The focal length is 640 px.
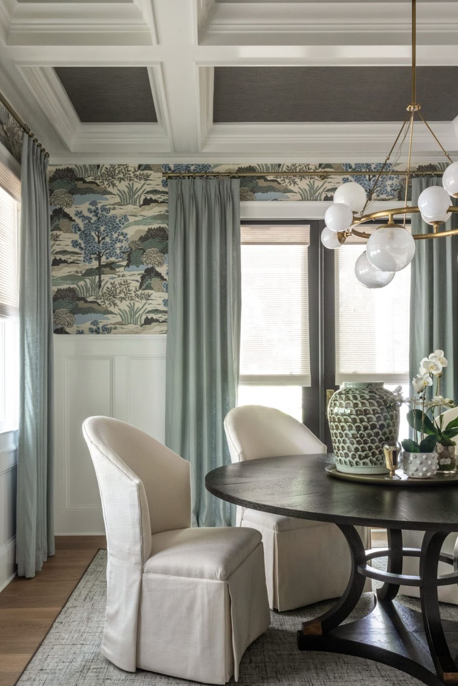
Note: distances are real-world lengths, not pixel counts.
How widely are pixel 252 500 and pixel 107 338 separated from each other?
256 cm

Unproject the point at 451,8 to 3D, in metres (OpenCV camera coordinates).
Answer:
(0.99, -1.49, 2.89)

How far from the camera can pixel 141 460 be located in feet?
8.90

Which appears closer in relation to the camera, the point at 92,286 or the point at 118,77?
the point at 118,77

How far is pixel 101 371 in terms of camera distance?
4436 millimetres

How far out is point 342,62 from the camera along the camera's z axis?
319 centimetres

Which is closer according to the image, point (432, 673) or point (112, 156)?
point (432, 673)

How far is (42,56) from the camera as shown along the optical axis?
10.1 ft

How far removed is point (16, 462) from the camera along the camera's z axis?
142 inches

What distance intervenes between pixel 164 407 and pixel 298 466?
1760 millimetres

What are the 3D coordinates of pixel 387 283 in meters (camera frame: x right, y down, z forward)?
(0.67, -0.25, 2.74)

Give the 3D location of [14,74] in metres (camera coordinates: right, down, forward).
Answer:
(-1.08, -1.35, 3.27)

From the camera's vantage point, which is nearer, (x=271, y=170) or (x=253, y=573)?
(x=253, y=573)

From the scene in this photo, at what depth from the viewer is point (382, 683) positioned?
2.25 meters

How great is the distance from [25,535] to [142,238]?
211cm

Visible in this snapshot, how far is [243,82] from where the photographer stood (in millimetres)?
3619

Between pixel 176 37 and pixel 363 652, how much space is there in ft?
8.89

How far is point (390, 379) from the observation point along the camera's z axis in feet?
14.9

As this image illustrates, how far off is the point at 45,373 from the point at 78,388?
0.58 meters

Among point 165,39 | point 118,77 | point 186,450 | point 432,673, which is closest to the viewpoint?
point 432,673

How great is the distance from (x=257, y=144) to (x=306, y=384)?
1678mm

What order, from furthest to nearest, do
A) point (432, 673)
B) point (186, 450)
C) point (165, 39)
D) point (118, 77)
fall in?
point (186, 450) > point (118, 77) > point (165, 39) > point (432, 673)

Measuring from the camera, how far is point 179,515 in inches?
110
